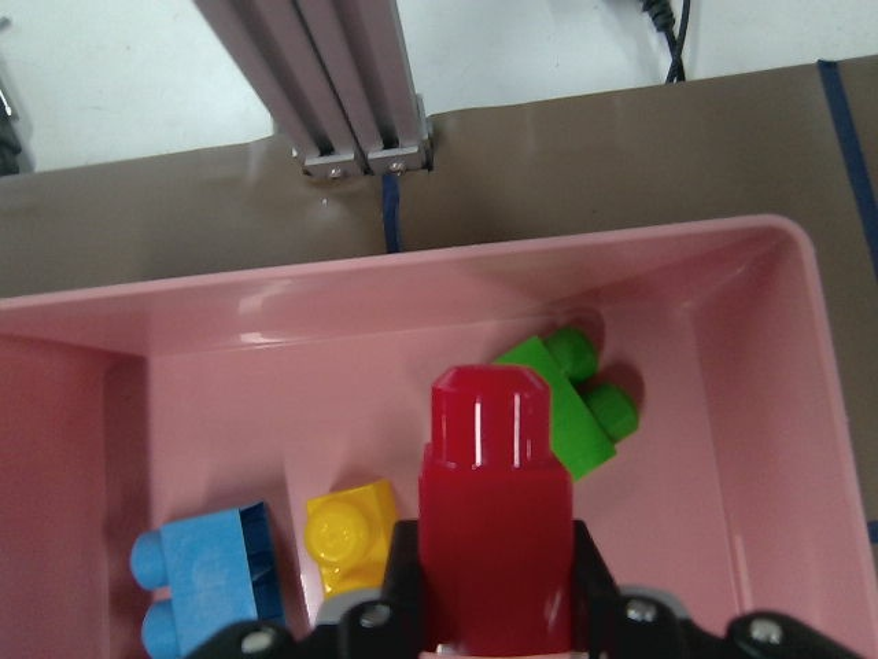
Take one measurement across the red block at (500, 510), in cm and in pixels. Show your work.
Actual size ≈ 3.2 cm
Opposite edges: (420, 510), (571, 510)
Size in the image = 571 - 420 = 151 px
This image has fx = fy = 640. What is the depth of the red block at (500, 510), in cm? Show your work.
Depth = focal length × actual size / size in the image = 640 × 3.2 / 151 = 13.6 cm
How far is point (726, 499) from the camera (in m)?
0.299
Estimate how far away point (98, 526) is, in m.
0.316
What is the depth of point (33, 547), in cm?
27.3
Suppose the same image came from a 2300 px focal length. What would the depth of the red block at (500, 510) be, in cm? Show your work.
Depth = focal length × actual size / size in the image = 2300 × 3.2 / 151 = 48.7 cm
